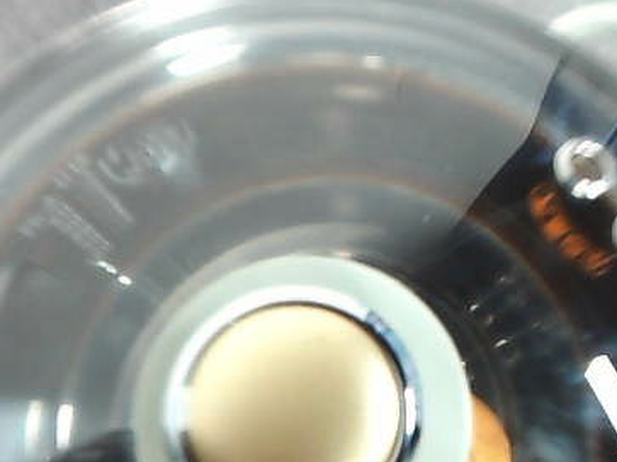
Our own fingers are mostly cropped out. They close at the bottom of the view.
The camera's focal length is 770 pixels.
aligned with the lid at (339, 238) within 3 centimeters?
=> Yes
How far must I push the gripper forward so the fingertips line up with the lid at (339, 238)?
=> About 6.2 inches
